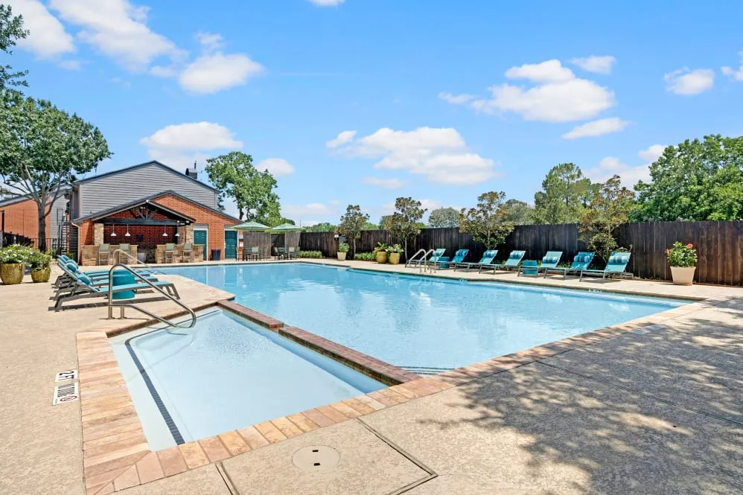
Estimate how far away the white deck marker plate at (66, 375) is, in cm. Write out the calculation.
Endpoints: (54, 377), (77, 374)
Physical size ≈ 21.2 cm
Size in the image = √((77 - 54)² + (377 - 374)²) = 23 px
Focal length ≈ 410 px
Depth = focal length × physical size / size in the image = 410 × 21.2 / 23 = 377.9 cm
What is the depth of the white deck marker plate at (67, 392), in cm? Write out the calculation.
Endpoints: (53, 396), (78, 391)
Physical size ≈ 20.9 cm
Size in the image = √((78 - 53)² + (396 - 391)²) = 25 px
Depth = focal length × physical size / size in the image = 410 × 20.9 / 25 = 342.8 cm
